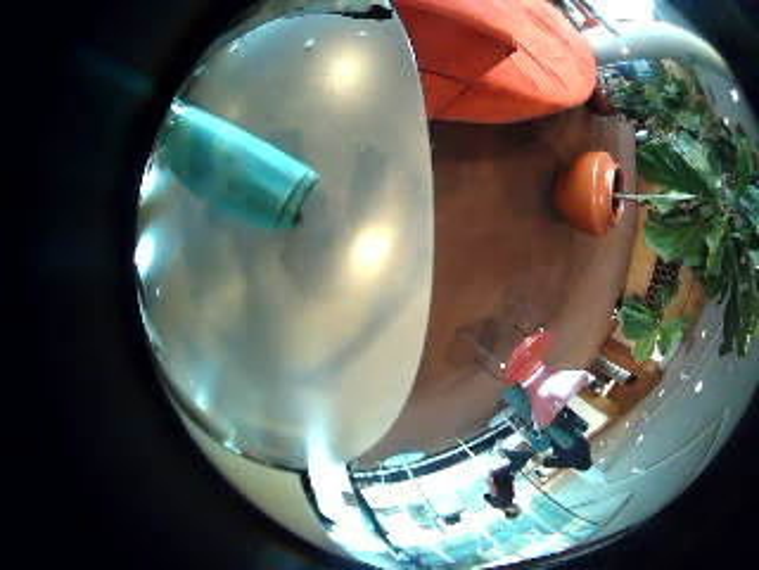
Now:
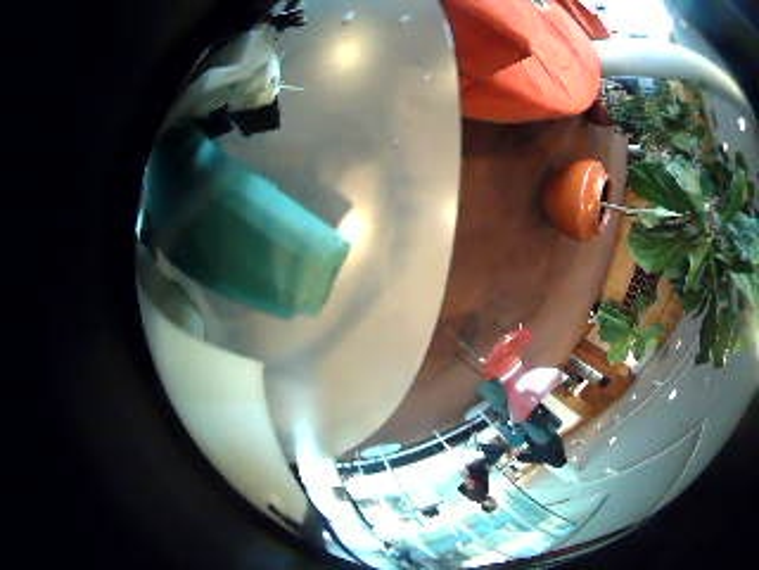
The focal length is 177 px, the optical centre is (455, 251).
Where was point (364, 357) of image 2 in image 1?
[357, 364]
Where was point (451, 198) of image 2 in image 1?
[428, 200]
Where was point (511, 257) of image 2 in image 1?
[526, 259]
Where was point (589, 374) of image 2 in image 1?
[616, 372]
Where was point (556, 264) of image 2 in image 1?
[574, 262]
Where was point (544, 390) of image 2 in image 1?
[568, 393]
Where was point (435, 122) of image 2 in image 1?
[402, 127]
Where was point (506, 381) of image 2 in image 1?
[528, 386]
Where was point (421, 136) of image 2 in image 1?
[388, 143]
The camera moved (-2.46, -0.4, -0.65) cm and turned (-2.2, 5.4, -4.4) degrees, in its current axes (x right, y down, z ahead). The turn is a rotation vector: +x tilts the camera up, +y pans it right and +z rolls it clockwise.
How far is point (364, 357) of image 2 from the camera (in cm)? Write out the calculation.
In image 1: (357, 364)
Lens distortion: too large to triangulate
Depth ~ 12.2 cm
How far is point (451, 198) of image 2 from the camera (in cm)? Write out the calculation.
In image 1: (428, 200)
Lens distortion: small
Corrected for the turn = (428, 200) rotated by (2.2, -5.4, 4.4) degrees = (415, 189)
Parallax in x = 415 - 451 = -36 px
Pixels from centre = 415 - 455 = -40 px
Depth = (focal length * move right - pixels from centre * move ahead) / parallax = (177 * (-2.46) - (-40) * (-0.65)) / (-36) = (-435.42 - 26) / (-36) = -461.42 / (-36) = 12.8 cm
